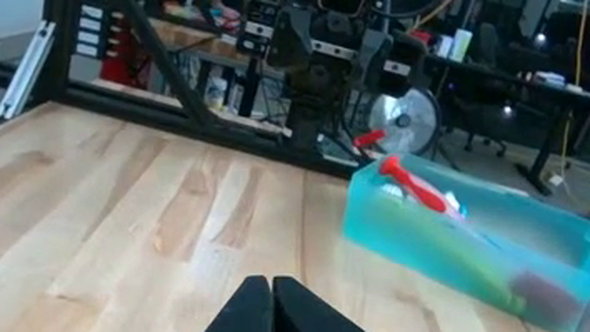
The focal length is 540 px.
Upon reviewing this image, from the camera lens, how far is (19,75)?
68.8 centimetres

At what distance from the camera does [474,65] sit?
173.04 inches

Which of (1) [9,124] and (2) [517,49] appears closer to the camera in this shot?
(1) [9,124]

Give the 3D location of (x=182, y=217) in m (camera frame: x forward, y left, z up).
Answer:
(0.526, 0.112, -0.051)

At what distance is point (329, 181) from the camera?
2.471ft

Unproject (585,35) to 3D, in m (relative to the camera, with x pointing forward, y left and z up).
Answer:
(4.450, -2.169, 0.963)

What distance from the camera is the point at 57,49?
2.389 ft

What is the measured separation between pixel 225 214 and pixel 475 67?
4158 mm

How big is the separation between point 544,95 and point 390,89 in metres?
4.412

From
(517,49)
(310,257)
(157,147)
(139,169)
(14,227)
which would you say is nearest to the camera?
(14,227)

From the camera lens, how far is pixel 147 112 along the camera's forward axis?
76.4cm

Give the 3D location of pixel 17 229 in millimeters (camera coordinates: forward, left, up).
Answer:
(419, 228, -51)

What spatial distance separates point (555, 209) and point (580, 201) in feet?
14.336

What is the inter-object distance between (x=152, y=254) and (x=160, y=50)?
15.07 inches

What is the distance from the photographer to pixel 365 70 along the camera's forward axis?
0.575 m

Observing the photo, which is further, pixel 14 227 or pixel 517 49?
pixel 517 49

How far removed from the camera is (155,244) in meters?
0.462

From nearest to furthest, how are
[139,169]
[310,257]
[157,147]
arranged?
1. [310,257]
2. [139,169]
3. [157,147]

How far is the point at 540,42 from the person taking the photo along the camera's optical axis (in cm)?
442.8

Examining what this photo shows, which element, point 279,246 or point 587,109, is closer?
point 279,246

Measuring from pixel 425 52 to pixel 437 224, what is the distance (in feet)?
0.577

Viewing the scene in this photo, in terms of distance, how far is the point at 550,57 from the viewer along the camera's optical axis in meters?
4.453

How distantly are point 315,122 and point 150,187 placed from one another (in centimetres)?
28.2
